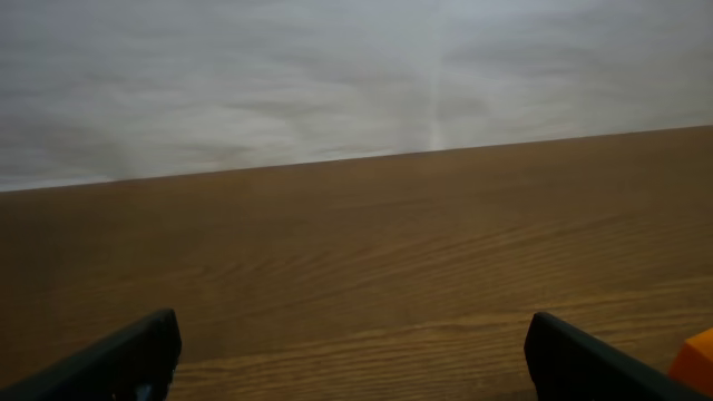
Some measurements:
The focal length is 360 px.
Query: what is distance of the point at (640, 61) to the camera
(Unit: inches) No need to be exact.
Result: 26 in.
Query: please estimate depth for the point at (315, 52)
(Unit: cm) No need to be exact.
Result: 56 cm.
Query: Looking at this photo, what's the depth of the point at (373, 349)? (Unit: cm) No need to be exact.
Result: 30 cm.
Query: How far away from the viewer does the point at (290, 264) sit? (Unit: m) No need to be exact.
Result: 0.40 m.
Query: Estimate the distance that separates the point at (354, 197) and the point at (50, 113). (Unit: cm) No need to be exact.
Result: 47 cm.
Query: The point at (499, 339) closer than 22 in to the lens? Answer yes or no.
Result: Yes.
